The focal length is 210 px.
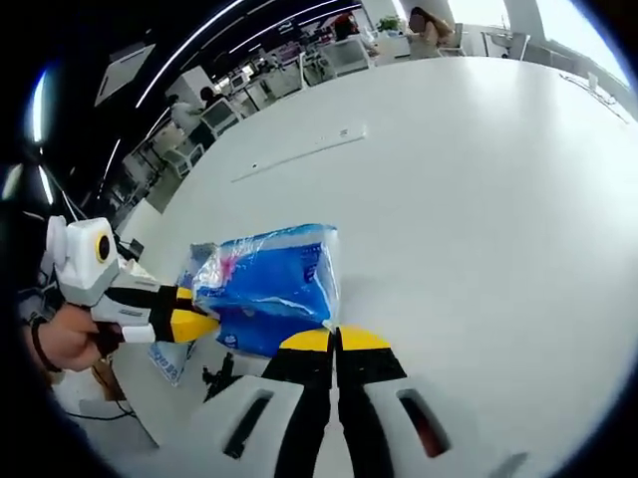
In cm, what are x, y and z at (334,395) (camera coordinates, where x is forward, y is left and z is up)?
(12.3, -0.4, -12.2)

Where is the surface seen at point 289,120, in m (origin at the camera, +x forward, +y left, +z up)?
(0.523, 0.109, 0.313)

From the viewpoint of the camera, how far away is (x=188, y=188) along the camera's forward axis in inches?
23.09

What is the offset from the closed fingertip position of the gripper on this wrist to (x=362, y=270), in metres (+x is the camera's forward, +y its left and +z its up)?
(0.054, -0.018, 0.022)

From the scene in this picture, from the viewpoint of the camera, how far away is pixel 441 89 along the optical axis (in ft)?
1.110

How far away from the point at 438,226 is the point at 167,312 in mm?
256

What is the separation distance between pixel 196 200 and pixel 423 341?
564mm

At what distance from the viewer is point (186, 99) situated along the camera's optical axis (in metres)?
3.027

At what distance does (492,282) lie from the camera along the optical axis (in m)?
0.125

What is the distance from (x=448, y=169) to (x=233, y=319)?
0.265 meters

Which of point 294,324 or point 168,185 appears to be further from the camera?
point 168,185

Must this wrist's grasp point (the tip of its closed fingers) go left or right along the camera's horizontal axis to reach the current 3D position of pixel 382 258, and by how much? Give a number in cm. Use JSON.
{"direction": "right", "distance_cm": 3.6}

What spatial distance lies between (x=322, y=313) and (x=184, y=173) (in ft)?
11.467

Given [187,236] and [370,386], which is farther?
[187,236]

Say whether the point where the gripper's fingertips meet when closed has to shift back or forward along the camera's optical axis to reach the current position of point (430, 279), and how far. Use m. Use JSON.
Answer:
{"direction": "forward", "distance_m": 0.024}

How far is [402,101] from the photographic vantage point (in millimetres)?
352

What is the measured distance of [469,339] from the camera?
0.111 m

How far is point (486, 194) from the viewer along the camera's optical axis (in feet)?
0.552

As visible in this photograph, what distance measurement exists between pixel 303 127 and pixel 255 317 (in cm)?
42.2

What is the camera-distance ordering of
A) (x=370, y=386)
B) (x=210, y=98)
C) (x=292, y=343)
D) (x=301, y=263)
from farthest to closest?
(x=210, y=98) > (x=301, y=263) > (x=292, y=343) > (x=370, y=386)

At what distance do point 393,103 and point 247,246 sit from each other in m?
0.393

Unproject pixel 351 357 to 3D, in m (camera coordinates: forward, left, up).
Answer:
(0.079, -0.010, -0.053)

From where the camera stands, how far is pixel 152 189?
12.136 feet

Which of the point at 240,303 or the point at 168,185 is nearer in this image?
the point at 240,303

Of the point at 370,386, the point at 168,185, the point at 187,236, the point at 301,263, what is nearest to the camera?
the point at 370,386

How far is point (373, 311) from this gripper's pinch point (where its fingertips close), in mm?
38

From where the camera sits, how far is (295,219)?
0.258 meters
